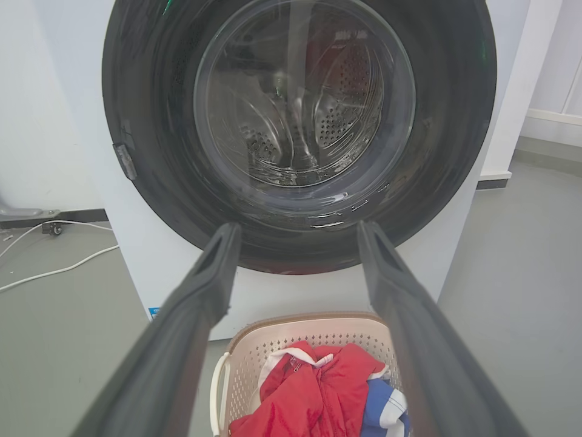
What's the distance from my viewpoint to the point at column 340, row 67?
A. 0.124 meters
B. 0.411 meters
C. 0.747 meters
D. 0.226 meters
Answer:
B
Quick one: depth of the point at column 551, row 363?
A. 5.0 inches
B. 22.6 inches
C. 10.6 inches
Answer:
B
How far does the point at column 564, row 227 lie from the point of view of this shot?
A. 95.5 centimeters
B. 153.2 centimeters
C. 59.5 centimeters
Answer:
A
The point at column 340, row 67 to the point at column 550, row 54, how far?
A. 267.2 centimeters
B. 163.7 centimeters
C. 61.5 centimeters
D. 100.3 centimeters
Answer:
B
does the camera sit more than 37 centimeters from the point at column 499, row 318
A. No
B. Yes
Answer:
B
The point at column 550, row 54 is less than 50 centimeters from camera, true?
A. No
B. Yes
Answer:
A
